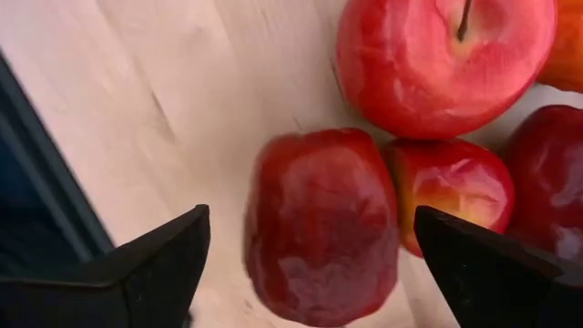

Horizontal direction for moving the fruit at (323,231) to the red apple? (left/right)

right

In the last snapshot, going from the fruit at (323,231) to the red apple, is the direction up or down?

up

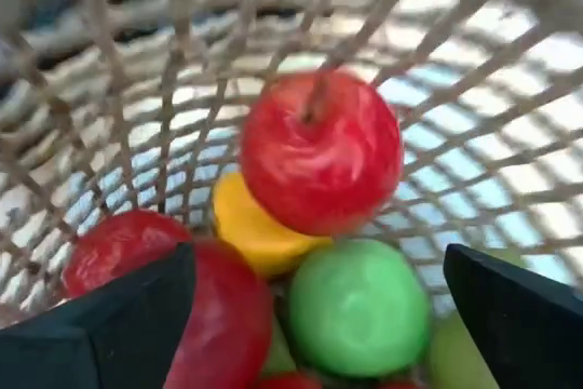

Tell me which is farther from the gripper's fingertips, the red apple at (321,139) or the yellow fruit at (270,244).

yellow fruit

